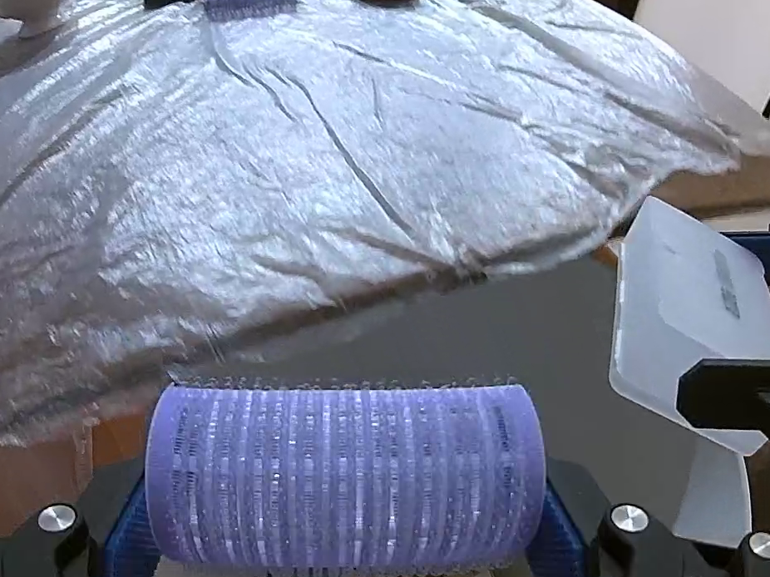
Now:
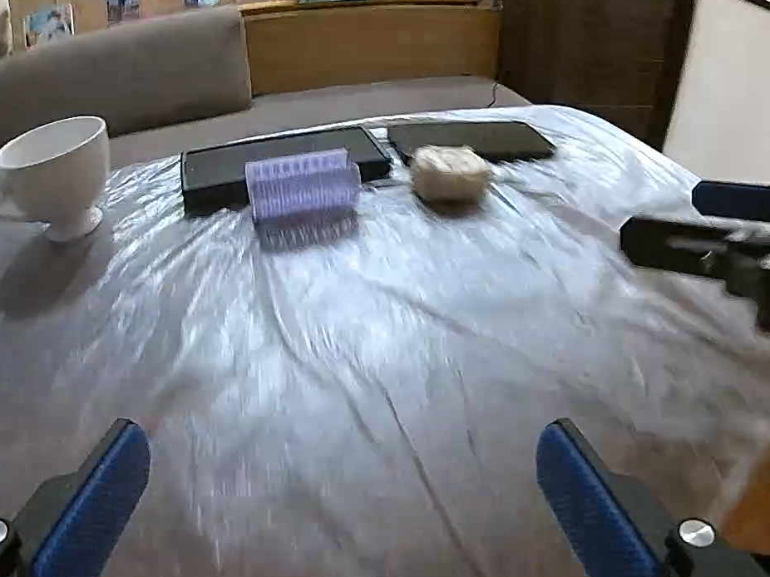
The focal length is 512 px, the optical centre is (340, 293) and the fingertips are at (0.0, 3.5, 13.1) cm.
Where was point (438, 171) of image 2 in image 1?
out of view
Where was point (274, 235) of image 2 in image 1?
[221, 13]
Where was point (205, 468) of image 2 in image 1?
[136, 133]
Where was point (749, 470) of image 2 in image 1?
[658, 176]
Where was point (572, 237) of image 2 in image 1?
[494, 26]
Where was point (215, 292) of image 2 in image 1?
[164, 41]
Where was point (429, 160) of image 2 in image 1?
out of view
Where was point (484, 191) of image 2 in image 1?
out of view
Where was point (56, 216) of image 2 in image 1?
[28, 15]
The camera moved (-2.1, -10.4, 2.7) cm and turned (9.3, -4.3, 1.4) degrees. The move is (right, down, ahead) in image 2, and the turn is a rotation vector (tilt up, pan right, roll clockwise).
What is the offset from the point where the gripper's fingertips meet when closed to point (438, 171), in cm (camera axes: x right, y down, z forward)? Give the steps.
Same point in image 1: out of view, so can't triangulate
Depth by eye ≈ 32.9 cm
Right of the camera ≈ 6.5 cm
Down from the camera ≈ -8.1 cm
From the fingertips = (right, down, depth) − fingertips = (6.5, -8.1, 32.9) − (0.0, 3.5, 13.1) = (6.5, -11.6, 19.8) cm
Would the fingertips close on that exact spot? no
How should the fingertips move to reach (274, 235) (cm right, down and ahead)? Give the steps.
Same point in image 1: (221, 13)
Lens distortion: too large to triangulate
Depth by eye ≈ 31.6 cm
Right of the camera = (x − centre x) × depth / focal length = (274 − 340) × 31.6 / 512 = -4.1 cm
Down from the camera = (y − centre y) × depth / focal length = (235 − 293) × 31.6 / 512 = -3.6 cm
From the fingertips = (right, down, depth) − fingertips = (-4.1, -3.6, 31.6) − (0.0, 3.5, 13.1) = (-4.1, -7.1, 18.5) cm
Would the fingertips close on that exact spot? no
